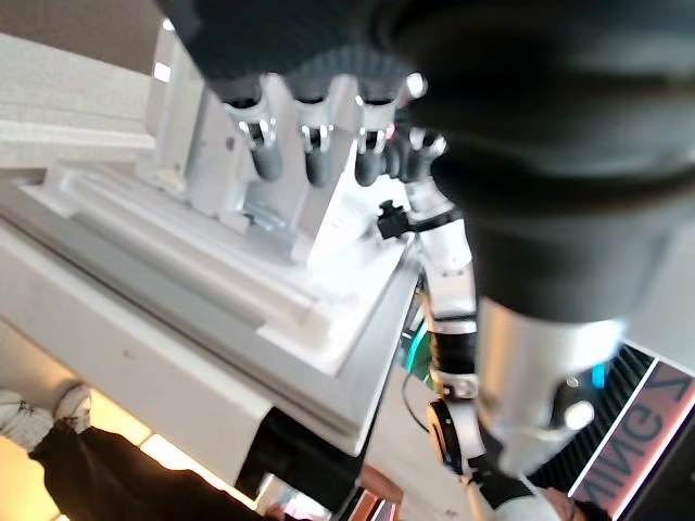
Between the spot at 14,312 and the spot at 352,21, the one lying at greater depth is the spot at 14,312.
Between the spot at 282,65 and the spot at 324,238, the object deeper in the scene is the spot at 324,238.
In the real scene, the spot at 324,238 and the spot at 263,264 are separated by 4.6 cm, point to point.
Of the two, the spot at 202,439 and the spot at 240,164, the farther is the spot at 240,164.
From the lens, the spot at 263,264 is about 22.9 cm away.
